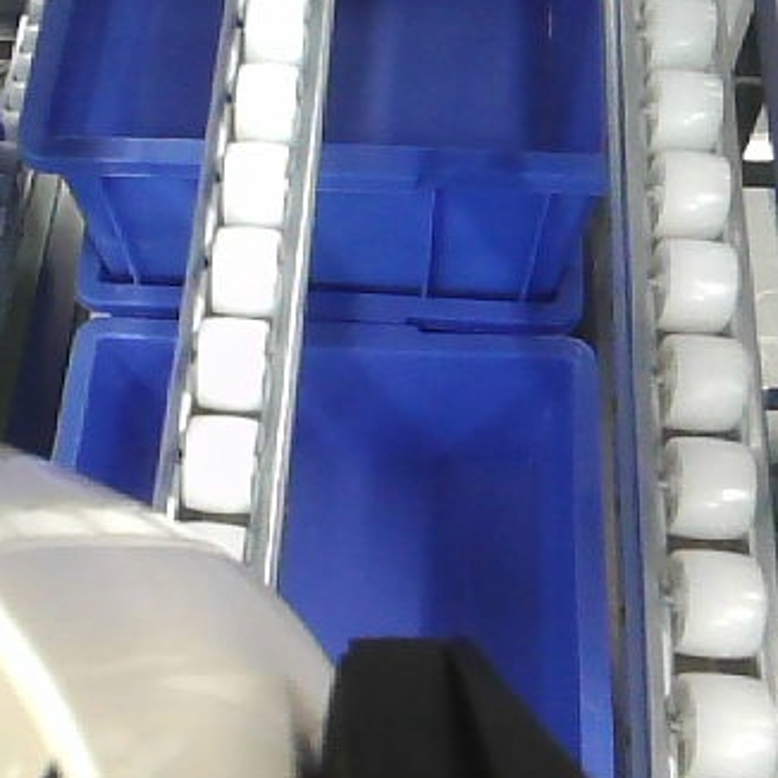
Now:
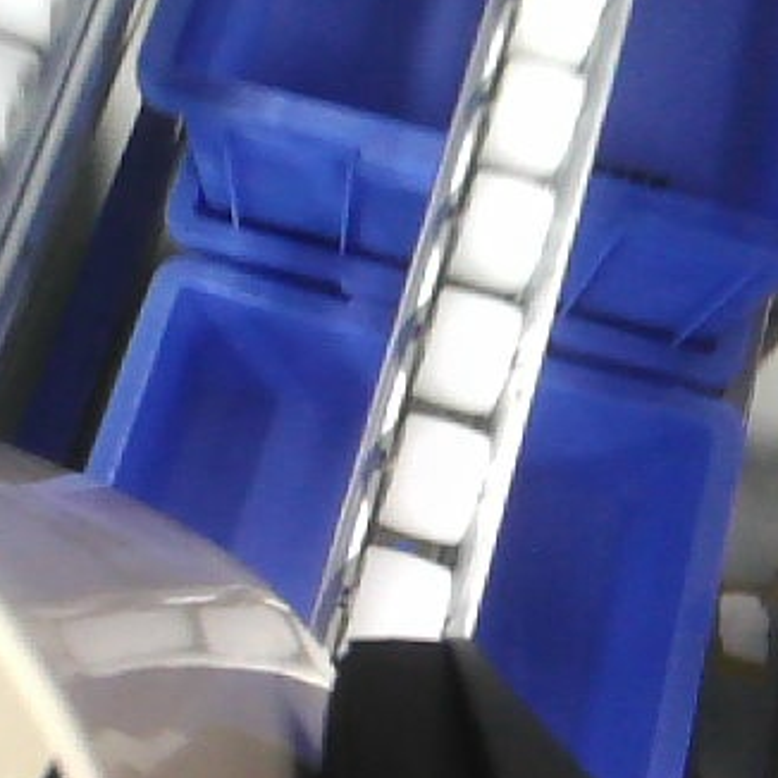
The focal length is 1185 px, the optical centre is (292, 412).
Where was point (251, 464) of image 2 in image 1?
hidden
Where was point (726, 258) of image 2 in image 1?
[523, 197]
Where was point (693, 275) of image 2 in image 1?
[506, 223]
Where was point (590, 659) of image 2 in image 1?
[532, 606]
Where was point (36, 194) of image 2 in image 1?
out of view
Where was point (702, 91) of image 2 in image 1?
[499, 103]
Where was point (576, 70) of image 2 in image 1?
out of view
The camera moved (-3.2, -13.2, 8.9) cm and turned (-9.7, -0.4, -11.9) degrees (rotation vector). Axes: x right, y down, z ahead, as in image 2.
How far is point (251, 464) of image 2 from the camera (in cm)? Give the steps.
Same point in image 1: hidden, so can't triangulate
Depth ~ 79.9 cm
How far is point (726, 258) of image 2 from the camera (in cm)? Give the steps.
Same point in image 1: (523, 197)
Lens distortion: small
With the camera's turn undone = (523, 197) rotated by (9.7, 0.4, 11.9) degrees = (604, 39)
Disparity in y = 39 - 258 = -219 px
Pixels from centre = 39 - 412 = -373 px
Depth = (focal length * move down - pixels from centre * move ahead) / disparity = (1185 * (-13.2) - (-373) * 8.9) / (-219) = (-15642 - (-3319.7)) / (-219) = -12322.3 / (-219) = 56.3 cm
